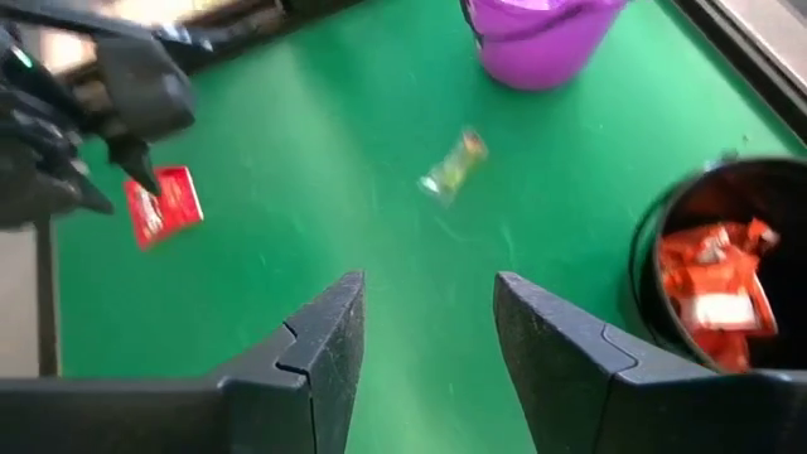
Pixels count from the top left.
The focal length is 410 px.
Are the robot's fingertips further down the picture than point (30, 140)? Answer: Yes.
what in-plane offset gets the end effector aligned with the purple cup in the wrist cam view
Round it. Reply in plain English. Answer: Relative to where the gripper currently aims, the purple cup lies 0.10 m right and 0.08 m up.
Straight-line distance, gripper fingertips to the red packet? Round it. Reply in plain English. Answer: From the fingertips, the distance to the red packet comes to 0.41 m.
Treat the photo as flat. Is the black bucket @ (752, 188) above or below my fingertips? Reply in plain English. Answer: In the photo, the black bucket @ (752, 188) is above the fingertips.
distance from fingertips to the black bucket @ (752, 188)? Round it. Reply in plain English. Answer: The gap between the jaw tips and the black bucket is about 0.28 m.
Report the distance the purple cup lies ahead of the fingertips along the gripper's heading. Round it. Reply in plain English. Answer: The approach-axis offset between the TCP and the purple cup is 0.25 m.
